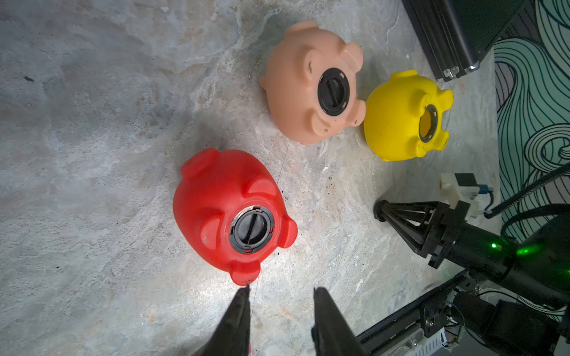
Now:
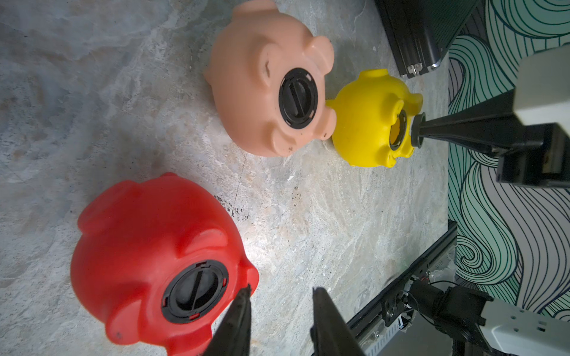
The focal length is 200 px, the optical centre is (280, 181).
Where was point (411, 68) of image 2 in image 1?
[447, 72]
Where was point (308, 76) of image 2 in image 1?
[342, 74]
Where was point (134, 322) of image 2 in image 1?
[214, 235]
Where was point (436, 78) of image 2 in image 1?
[480, 81]
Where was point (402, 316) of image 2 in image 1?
[445, 331]
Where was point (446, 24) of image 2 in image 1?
[483, 28]
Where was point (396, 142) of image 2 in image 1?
[427, 135]
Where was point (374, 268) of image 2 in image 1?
[410, 271]
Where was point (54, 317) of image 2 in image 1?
[148, 252]
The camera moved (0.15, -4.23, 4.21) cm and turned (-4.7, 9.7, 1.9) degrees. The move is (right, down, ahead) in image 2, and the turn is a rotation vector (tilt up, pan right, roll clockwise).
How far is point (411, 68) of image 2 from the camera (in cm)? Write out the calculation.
In image 1: (447, 72)
Lens distortion: small, but non-square pixels can throw off triangulation
Estimated depth ≈ 37.9 cm
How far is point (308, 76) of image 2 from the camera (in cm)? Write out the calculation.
In image 1: (342, 74)
Lens distortion: small, but non-square pixels can throw off triangulation
Estimated depth ≈ 16.8 cm
